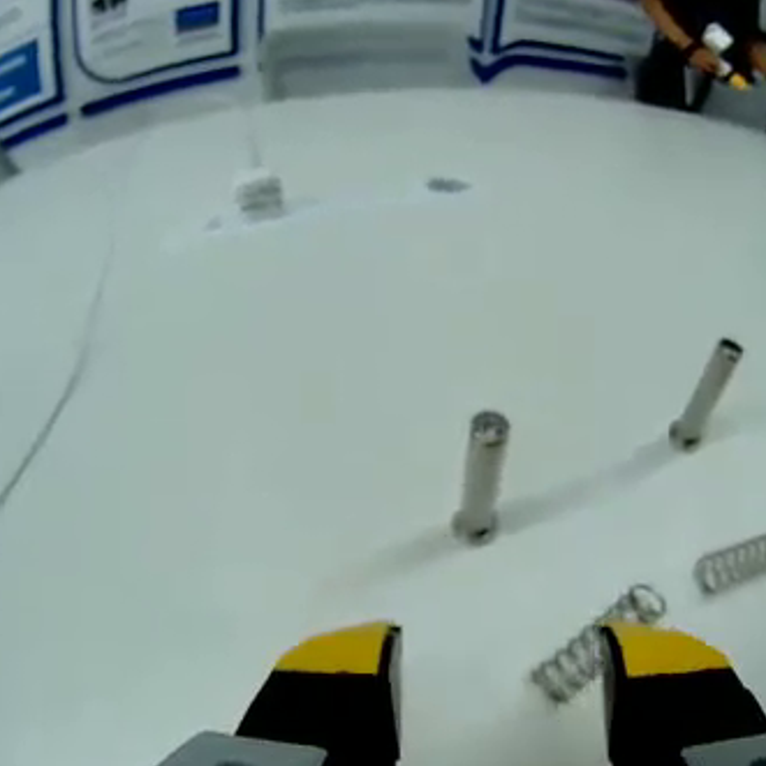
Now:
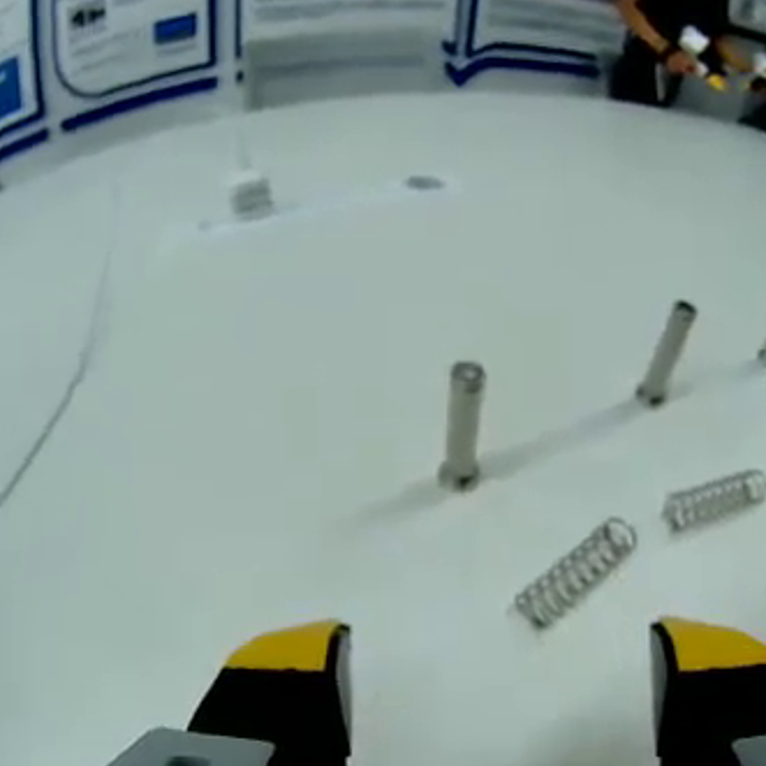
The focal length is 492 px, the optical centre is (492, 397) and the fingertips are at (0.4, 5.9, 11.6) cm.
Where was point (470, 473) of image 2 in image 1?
[487, 525]
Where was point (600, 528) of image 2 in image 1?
[626, 596]
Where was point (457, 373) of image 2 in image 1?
[477, 424]
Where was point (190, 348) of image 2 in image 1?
[189, 362]
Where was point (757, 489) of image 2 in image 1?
out of view
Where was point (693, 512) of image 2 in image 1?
[725, 573]
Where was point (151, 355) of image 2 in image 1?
[147, 367]
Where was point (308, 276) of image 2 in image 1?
[318, 286]
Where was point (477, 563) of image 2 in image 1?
[493, 624]
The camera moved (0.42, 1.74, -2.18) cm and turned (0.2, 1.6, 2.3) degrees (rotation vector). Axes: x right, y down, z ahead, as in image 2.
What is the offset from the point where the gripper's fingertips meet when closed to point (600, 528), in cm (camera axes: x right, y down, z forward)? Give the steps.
Match in image 1: (626, 596)
Lens distortion: too large to triangulate
Depth: about 18.4 cm
Right of the camera: about 4.2 cm
Down from the camera: about 5.1 cm
From the fingertips = (right, down, depth) - fingertips = (4.2, 5.1, 18.4) - (0.4, 5.9, 11.6) = (3.8, -0.8, 6.8) cm
Between the fingers? no
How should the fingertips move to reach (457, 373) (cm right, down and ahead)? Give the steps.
Match in image 1: (477, 424)
Lens distortion: small
Corrected for the turn = (477, 424) rotated by (-0.2, -1.6, -2.3) degrees = (464, 427)
Parallax in y = 427 - 373 = 54 px
Pixels from centre = 427 - 397 = 30 px
Depth = (focal length * move down - pixels from centre * move ahead) / parallax = (492 * 1.74 - 30 * (-2.18)) / 54 = (856.08 - (-65.4)) / 54 = 921.48 / 54 = 17.1 cm
Right of the camera = (x - centre x) * depth / focal length = (457 - 492) * 17.1 / 492 = -1.2 cm
Down from the camera = (y - centre y) * depth / focal length = (373 - 397) * 17.1 / 492 = -0.8 cm
From the fingertips = (right, down, depth) - fingertips = (-1.2, -0.8, 17.1) - (0.4, 5.9, 11.6) = (-1.6, -6.7, 5.5) cm
Between the fingers? no
